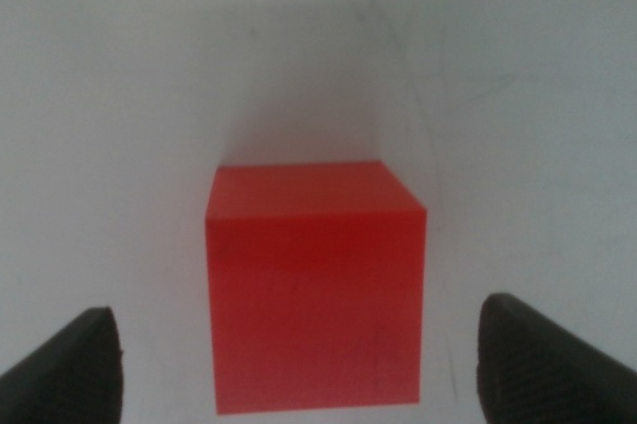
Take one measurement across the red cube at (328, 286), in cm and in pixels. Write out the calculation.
Actual span ≈ 4.7 cm
Endpoints: (209, 290), (423, 284)
Span in pixels = √((423 - 209)² + (290 - 284)²) = 214 px
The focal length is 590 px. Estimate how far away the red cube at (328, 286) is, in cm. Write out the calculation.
Depth = focal length × actual span / span in pixels = 590 × 4.7 / 214 = 13.0 cm
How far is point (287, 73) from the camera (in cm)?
16.4
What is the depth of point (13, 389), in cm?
8.5
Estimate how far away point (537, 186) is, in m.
0.177
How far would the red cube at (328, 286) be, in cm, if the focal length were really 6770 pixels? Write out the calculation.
Depth = focal length × actual span / span in pixels = 6770 × 4.7 / 214 = 148.7 cm
